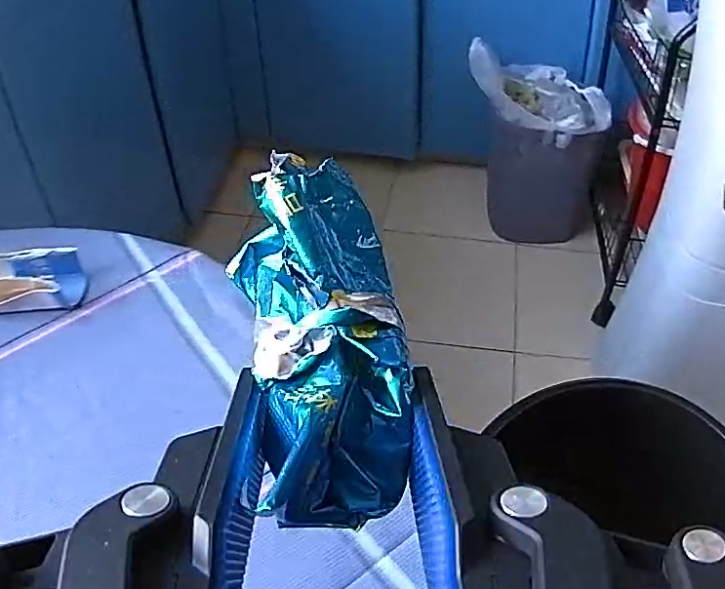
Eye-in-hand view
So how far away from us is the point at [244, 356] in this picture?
The distance between the lens and the point at [244, 356] is 12.7 inches.
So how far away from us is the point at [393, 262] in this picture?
The distance between the lens and the point at [393, 262] is 49.3 inches.
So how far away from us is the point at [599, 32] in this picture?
The distance between the lens and the point at [599, 32] is 44.4 inches.
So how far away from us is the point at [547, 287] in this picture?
The distance between the lens and the point at [547, 287] is 46.9 inches.
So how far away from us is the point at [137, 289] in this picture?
The distance between the lens and the point at [137, 289] is 14.0 inches.
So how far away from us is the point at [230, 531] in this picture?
The distance between the lens and the point at [230, 531] is 3.1 inches.
